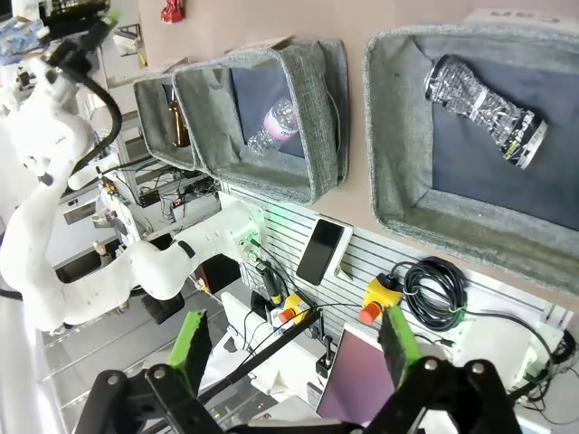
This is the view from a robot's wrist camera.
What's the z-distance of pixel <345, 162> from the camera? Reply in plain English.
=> In camera coordinates, pixel <345, 162> has a depth of 0.47 metres.
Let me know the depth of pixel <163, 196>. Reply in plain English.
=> From the lens, pixel <163, 196> is about 2.34 metres away.
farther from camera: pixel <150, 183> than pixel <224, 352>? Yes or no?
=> Yes
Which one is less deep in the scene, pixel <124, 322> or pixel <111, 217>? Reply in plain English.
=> Of pixel <124, 322> and pixel <111, 217>, the shallower in depth is pixel <111, 217>.
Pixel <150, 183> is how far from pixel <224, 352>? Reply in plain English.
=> The distance from pixel <224, 352> to pixel <150, 183> is 1.50 metres.
